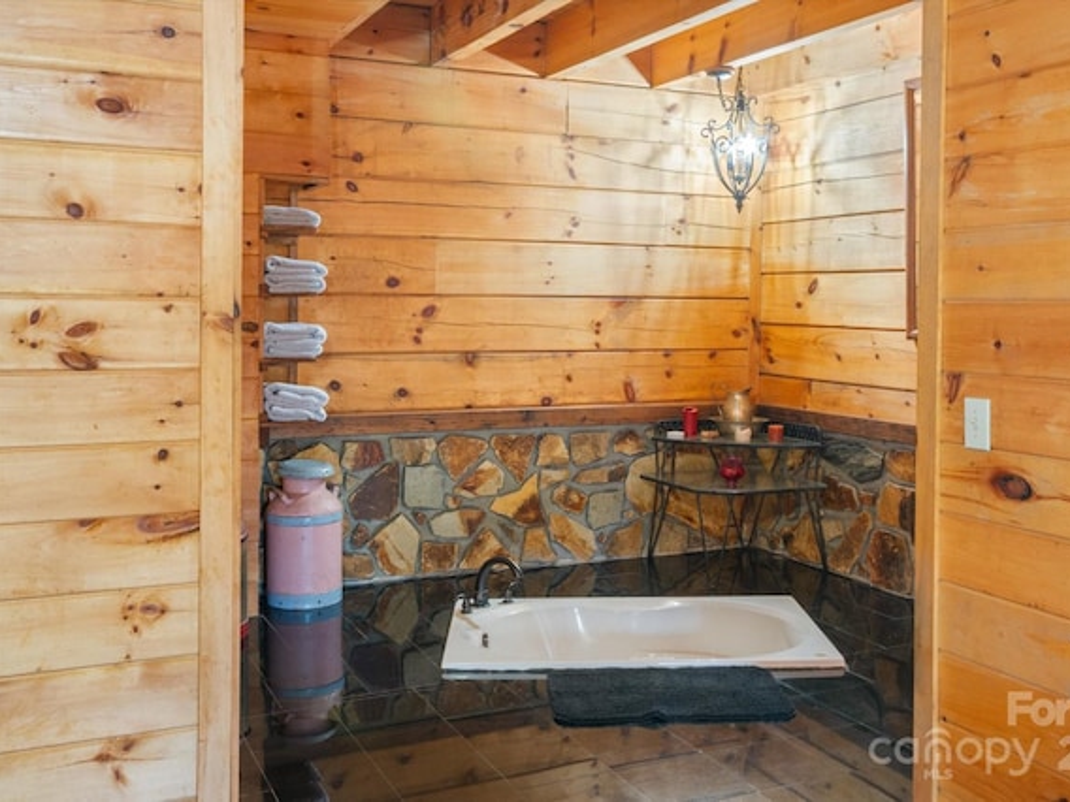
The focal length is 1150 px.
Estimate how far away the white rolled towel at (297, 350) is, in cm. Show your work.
Edges: (264, 351), (323, 351)
Real size: about 24.5 cm
Size in pixels = 323 - 264 = 59 px
Depth = focal length * real size / size in pixels = 1150 * 24.5 / 59 = 477.5 cm
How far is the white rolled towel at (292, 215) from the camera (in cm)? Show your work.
Edges: (262, 216), (321, 219)
Real size: about 24.1 cm
Size in pixels = sqrt((321 - 262)^2 + (219 - 216)^2) = 59 px
Depth = focal length * real size / size in pixels = 1150 * 24.1 / 59 = 469.7 cm
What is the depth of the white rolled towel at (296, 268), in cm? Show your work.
Edges: (264, 266), (328, 270)
Real size: about 26.5 cm
Size in pixels = sqrt((328 - 264)^2 + (270 - 266)^2) = 64 px
Depth = focal length * real size / size in pixels = 1150 * 26.5 / 64 = 476.2 cm
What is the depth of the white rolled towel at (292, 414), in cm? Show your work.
Edges: (265, 413), (327, 415)
Real size: about 25.4 cm
Size in pixels = sqrt((327 - 265)^2 + (415 - 413)^2) = 62 px
Depth = focal length * real size / size in pixels = 1150 * 25.4 / 62 = 471.1 cm
